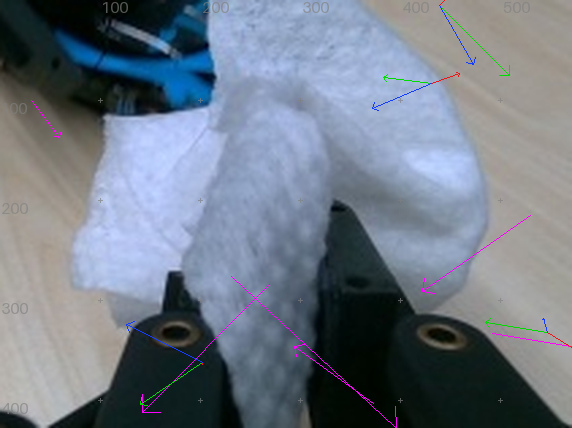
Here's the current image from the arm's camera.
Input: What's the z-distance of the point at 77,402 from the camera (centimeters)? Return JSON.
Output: {"value_cm": 15.8}
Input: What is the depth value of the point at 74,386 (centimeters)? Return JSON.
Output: {"value_cm": 16.0}
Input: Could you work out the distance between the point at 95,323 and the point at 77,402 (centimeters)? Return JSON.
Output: {"value_cm": 2.3}
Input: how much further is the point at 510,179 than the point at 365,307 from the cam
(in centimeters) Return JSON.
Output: {"value_cm": 12.3}
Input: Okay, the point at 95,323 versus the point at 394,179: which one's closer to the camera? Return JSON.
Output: {"value": "point at 394,179"}
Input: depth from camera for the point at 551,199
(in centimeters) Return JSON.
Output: {"value_cm": 19.4}
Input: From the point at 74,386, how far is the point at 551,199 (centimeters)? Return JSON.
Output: {"value_cm": 15.4}
